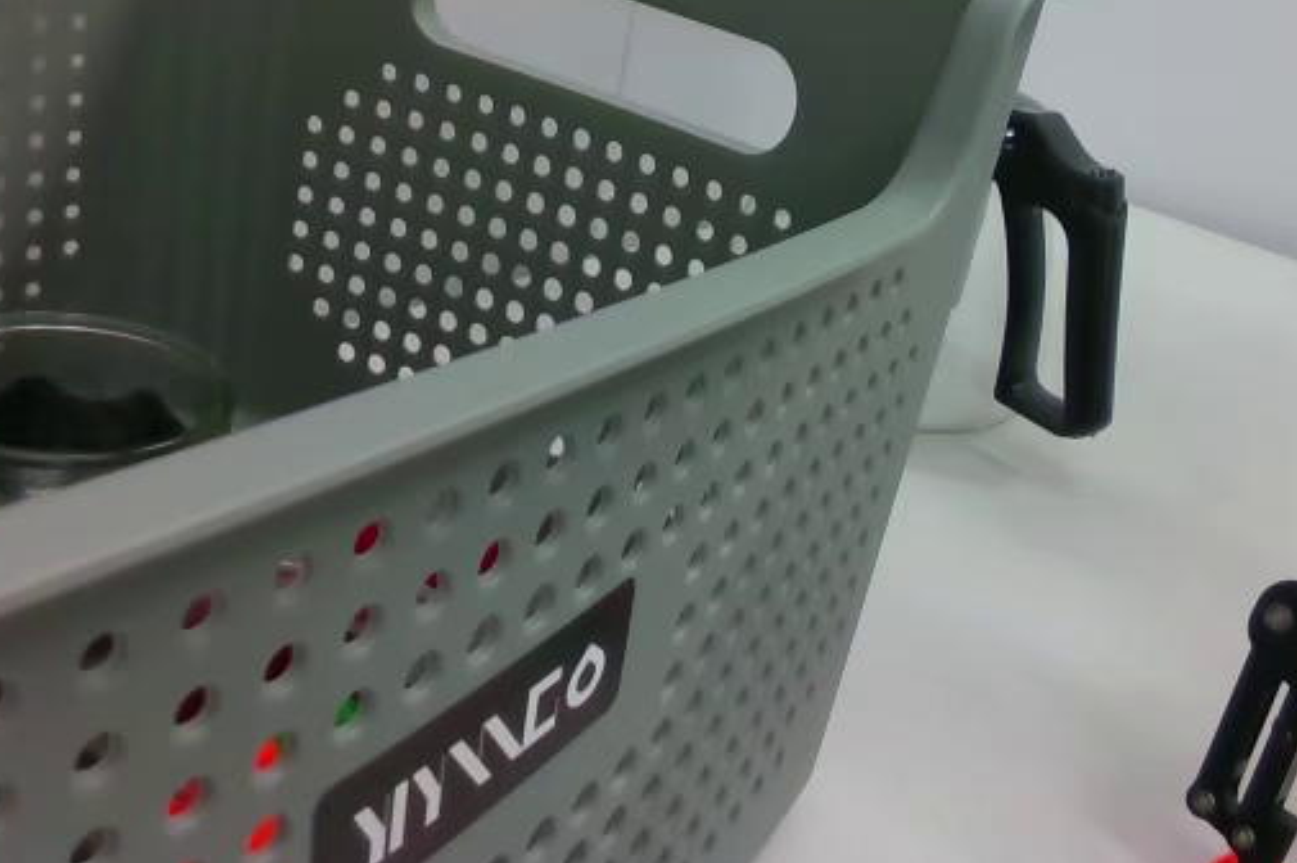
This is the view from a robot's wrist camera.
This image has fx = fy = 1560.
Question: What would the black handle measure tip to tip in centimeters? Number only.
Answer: 10.6

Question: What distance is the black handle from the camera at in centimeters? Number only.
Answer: 50.8

